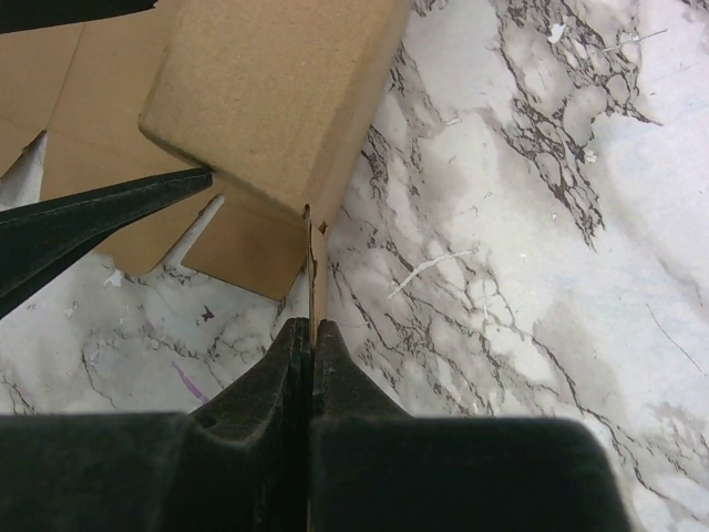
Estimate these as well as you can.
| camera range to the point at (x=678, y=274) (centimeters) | 20.5 |
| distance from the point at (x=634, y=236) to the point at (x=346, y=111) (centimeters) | 15.1 |
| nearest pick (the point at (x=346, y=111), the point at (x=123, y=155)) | point at (x=346, y=111) |
